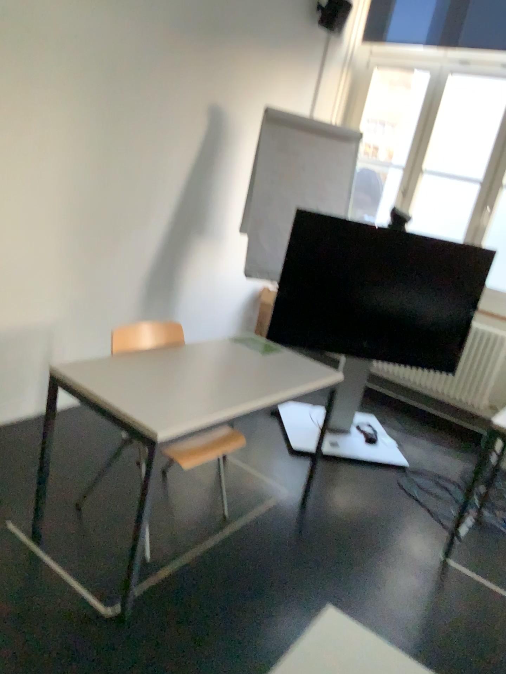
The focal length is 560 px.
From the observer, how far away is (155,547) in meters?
2.25

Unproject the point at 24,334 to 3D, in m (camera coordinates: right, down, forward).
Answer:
(-1.21, 0.03, 2.97)

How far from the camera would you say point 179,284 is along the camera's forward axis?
3.84m

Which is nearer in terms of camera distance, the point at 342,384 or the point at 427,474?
the point at 427,474

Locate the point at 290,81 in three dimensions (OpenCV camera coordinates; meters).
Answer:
(0.28, -1.82, 4.09)

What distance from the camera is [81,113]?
276 cm

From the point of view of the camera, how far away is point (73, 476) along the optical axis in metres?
2.59

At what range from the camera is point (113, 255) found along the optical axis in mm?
3275

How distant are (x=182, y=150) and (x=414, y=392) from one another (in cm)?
255

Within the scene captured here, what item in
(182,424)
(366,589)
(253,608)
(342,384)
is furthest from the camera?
(342,384)

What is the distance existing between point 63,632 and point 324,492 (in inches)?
60.6

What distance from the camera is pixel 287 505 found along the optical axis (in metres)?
2.75

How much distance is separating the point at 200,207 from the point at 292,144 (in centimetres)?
74

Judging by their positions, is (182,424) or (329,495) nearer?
(182,424)

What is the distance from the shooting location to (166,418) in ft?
5.86

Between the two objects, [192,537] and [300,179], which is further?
[300,179]

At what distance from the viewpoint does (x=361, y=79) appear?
4.70m

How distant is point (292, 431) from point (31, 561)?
1801mm

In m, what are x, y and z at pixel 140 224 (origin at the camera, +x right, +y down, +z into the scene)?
(-0.67, -0.64, 3.36)

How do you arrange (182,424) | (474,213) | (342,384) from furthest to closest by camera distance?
(474,213) > (342,384) > (182,424)

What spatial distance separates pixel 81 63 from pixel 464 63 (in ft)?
9.60

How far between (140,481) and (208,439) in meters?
0.47

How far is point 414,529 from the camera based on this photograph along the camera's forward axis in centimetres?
279
